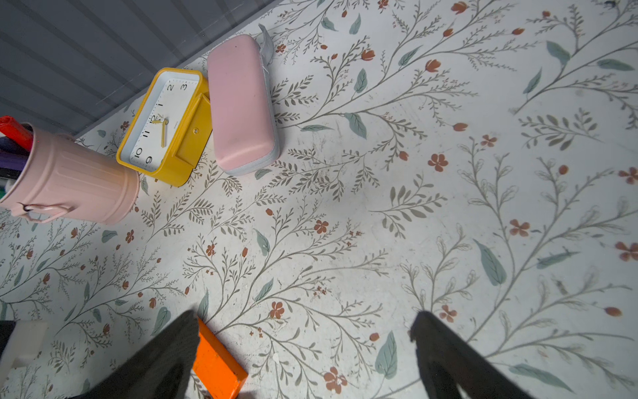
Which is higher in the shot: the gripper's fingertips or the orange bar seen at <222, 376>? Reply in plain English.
The gripper's fingertips are higher in the shot.
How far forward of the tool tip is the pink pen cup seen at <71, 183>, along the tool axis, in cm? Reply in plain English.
The along-axis distance from the fingertips to the pink pen cup seen at <71, 183> works out to 17.7 centimetres.
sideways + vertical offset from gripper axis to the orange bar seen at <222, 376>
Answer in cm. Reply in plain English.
Aligning the claw with the orange bar seen at <222, 376> in the gripper's own frame takes 8.3 centimetres to the left and 15.0 centimetres down.
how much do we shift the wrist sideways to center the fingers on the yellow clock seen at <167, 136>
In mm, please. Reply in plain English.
The side-to-side move that centers the gripper on the yellow clock seen at <167, 136> is 194 millimetres to the left.
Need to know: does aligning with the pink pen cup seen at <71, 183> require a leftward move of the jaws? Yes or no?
Yes.
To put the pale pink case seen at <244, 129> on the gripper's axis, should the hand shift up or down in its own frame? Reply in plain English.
In the tool frame, pointing straight at the pale pink case seen at <244, 129> requires the gripper to move up.
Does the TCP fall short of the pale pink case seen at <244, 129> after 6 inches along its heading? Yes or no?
Yes.
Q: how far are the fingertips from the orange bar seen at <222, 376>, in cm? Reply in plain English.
Right now, the orange bar seen at <222, 376> is 18.0 centimetres from the gripper tips.
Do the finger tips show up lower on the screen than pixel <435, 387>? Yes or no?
No.
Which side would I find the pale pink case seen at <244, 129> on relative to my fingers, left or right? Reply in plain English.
The lateral correction needed for the pale pink case seen at <244, 129> is to the left.
